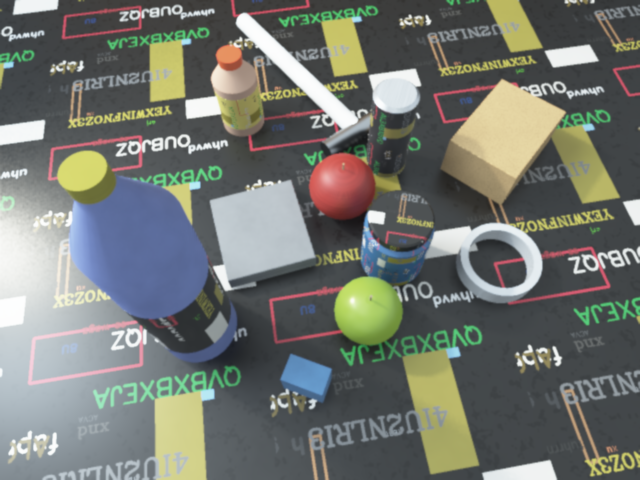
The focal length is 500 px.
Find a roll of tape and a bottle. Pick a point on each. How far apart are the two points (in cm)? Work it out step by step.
Roll of tape: pixel (510, 238), depth ≈ 61.7 cm
Bottle: pixel (237, 93), depth ≈ 63.8 cm
Difference across the image ≈ 38.5 cm
Depth difference = 63.8 - 61.7 = 2.1 cm
Total distance = sqrt(difference across the image^2 + depth difference^2) = sqrt(38.5^2 + 2.1^2) = 38.6 cm
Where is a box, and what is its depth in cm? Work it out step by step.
Pixel: (501, 140)
Opposite edges: (467, 184), (533, 95)
Size in the image = sqrt((533 - 467)^2 + (184 - 95)^2) = 111 px
Actual size ≈ 14.3 cm
Depth = focal length * actual size / size in the image = 500 * 14.3 / 111 = 64.4 cm
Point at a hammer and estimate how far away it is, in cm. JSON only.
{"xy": [312, 89], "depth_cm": 72.0}
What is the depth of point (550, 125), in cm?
63.3
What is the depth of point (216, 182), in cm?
67.8
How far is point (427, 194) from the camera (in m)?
0.663
